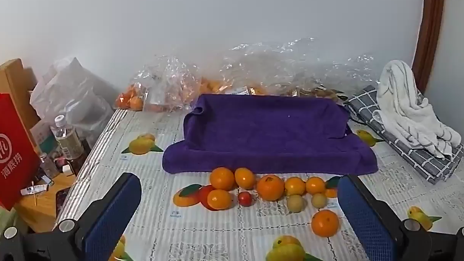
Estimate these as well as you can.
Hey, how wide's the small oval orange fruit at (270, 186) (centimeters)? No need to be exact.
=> Roughly 4 centimeters.
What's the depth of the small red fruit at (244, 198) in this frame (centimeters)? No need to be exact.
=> Roughly 34 centimeters.
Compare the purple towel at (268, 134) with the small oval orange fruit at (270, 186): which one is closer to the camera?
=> The small oval orange fruit.
